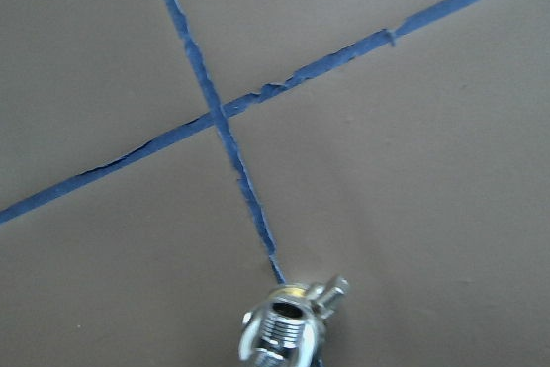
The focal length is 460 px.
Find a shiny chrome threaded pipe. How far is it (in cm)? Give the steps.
Pixel: (283, 329)
Edge pixels: (243, 328), (312, 360)
Apparent size = sqrt((312 - 243)**2 + (360 - 328)**2) = 76 px
Actual size ~ 3.6 cm
Distance from the camera = focal length * actual size / apparent size = 460 * 3.6 / 76 = 21.8 cm
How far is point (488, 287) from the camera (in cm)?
28.5
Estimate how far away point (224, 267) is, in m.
0.317
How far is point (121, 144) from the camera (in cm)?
33.5
